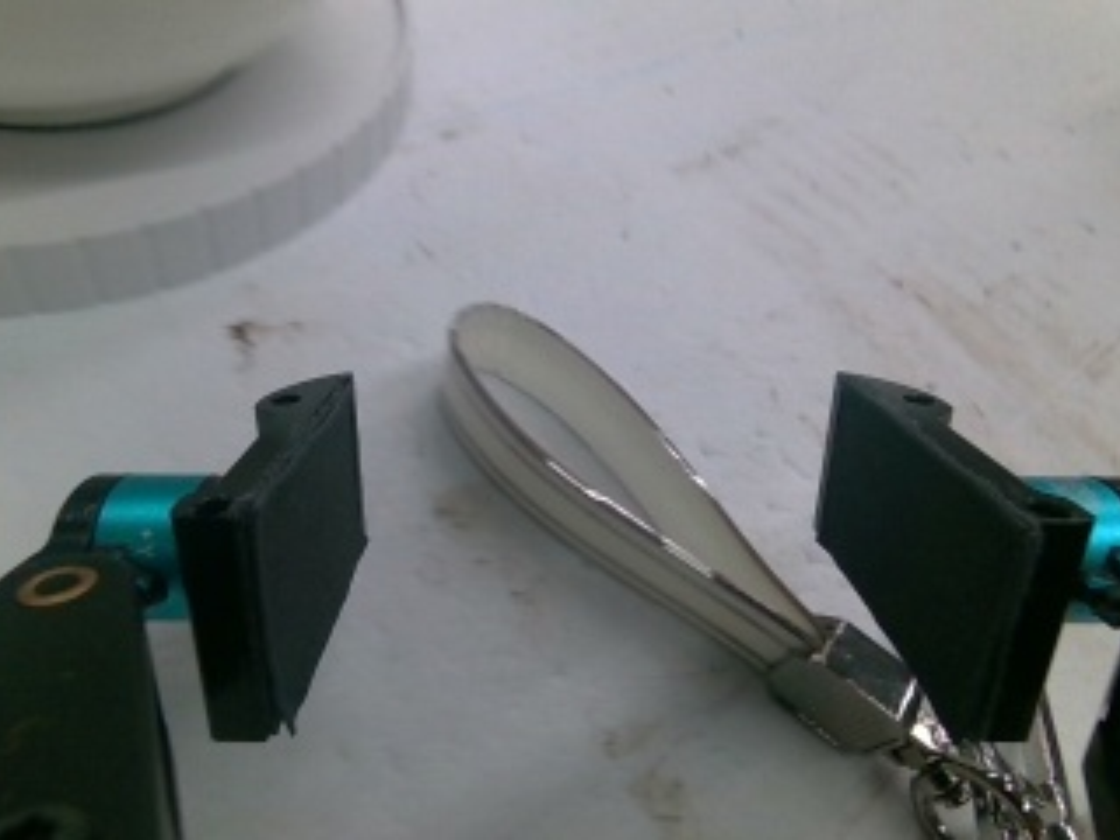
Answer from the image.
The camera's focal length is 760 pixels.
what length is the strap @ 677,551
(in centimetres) It's 8.0 centimetres long.
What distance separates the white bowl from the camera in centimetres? 10.8 centimetres or so.
